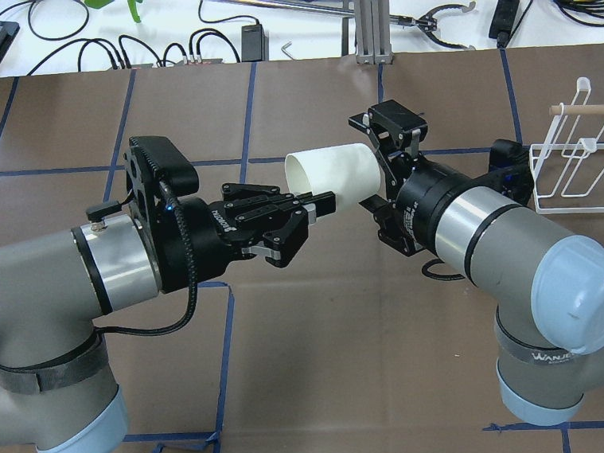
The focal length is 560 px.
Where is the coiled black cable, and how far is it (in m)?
(592, 13), 1.208 m
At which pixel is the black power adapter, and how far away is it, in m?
(253, 39), 1.216 m
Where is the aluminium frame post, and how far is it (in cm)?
(372, 43), 102.7 cm
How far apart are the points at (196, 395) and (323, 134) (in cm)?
50.4
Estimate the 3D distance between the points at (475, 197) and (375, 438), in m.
0.439
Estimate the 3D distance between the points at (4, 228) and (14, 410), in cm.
66.2
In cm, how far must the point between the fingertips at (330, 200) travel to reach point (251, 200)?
8.2
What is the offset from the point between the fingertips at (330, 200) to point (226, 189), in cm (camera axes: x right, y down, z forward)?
-10.2, -0.9, -1.2
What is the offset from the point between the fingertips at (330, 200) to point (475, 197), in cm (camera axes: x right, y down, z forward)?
12.6, 1.5, -10.7
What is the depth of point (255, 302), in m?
0.882
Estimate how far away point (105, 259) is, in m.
0.432
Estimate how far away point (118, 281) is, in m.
0.439
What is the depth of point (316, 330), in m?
0.857
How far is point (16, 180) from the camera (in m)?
1.002
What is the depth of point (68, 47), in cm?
124.3
